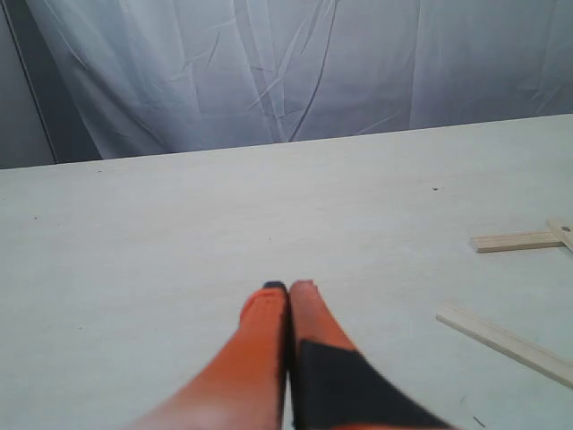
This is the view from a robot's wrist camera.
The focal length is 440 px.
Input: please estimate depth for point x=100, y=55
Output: 75.8 cm
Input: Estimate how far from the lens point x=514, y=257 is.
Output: 42.5 cm
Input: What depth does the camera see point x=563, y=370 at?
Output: 30.9 cm
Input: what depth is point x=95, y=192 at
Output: 57.8 cm
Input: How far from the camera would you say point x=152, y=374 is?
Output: 32.5 cm
